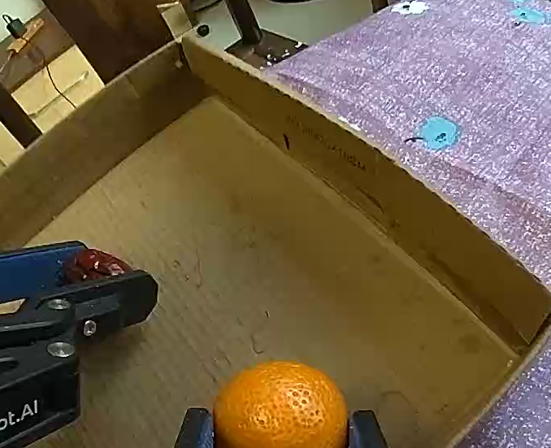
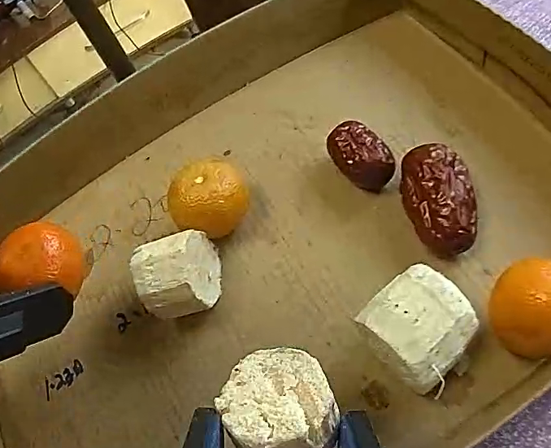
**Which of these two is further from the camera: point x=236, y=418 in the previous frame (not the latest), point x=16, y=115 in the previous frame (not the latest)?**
Point x=16, y=115 in the previous frame (not the latest)

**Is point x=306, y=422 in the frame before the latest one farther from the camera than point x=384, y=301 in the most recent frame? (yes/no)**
No

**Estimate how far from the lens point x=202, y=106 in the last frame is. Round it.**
~0.26 metres

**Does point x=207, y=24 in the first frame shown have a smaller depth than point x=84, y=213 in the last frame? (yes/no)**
No

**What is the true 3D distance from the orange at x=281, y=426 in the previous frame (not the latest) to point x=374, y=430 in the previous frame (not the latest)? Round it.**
~0.02 metres

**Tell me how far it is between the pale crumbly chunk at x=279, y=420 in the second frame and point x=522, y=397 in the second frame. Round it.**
~0.08 metres

